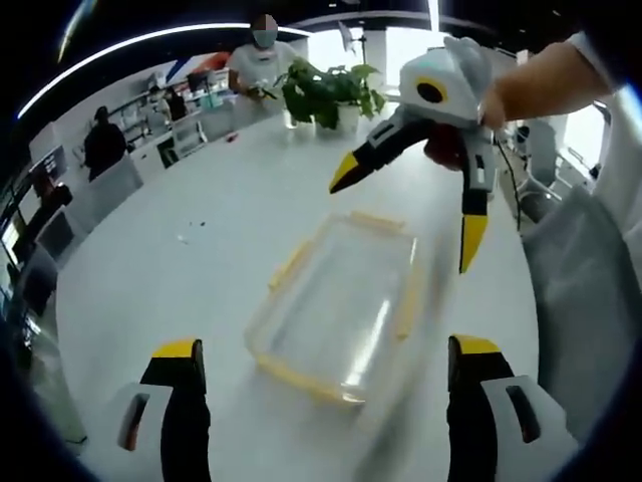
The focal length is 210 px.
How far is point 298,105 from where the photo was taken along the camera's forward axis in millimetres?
586

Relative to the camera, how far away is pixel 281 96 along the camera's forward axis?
111.4cm

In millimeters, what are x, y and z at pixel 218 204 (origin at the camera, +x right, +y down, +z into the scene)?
(-234, -81, 413)

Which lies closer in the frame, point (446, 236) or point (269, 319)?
point (269, 319)

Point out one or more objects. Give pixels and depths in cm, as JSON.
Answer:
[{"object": "potted plant", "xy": [327, 95], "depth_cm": 55.2}, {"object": "white table", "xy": [171, 281], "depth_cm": 26.4}]

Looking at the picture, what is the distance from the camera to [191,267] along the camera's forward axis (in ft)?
0.933

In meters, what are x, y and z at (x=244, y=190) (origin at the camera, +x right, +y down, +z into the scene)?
(-0.185, -0.116, 0.445)

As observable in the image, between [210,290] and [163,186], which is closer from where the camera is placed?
[210,290]

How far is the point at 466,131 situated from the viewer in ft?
0.460

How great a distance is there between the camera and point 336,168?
48.9cm

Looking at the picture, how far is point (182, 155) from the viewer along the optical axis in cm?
207.9

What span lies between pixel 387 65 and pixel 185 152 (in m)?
4.854

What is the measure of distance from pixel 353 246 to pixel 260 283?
0.137 metres

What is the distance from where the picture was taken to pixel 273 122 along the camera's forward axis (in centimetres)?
101.5

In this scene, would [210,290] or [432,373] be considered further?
[210,290]

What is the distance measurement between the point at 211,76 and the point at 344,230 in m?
4.319

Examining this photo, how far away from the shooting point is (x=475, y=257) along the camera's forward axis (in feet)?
0.875

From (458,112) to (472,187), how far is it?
0.063 meters
